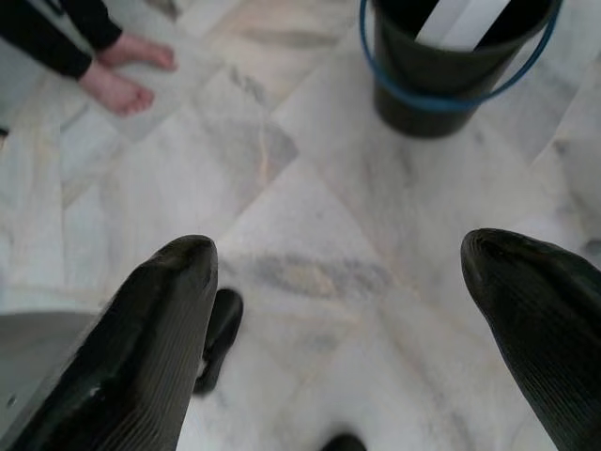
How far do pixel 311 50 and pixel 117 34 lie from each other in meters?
0.475

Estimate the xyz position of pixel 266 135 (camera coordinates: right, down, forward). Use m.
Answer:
(-0.071, -0.190, 0.876)

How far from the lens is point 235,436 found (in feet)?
2.177

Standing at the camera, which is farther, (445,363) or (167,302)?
(445,363)

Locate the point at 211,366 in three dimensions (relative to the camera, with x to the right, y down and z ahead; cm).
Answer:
(-14.7, 25.6, 65.4)

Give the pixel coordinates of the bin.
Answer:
[452, 75]

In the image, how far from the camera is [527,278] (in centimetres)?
7.3

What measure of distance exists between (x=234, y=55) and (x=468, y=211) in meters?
0.673

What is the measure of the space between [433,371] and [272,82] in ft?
2.368

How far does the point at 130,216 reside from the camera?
84.4 cm

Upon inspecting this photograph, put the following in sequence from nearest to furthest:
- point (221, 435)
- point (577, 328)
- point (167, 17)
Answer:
point (577, 328) < point (221, 435) < point (167, 17)

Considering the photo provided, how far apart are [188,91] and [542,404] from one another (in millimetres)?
987

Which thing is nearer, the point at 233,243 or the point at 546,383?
the point at 546,383

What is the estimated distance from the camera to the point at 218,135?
0.889 meters

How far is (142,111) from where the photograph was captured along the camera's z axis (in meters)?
0.935

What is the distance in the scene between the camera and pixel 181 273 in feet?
0.241

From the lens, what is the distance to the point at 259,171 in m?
0.846

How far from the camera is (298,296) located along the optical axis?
29.06 inches
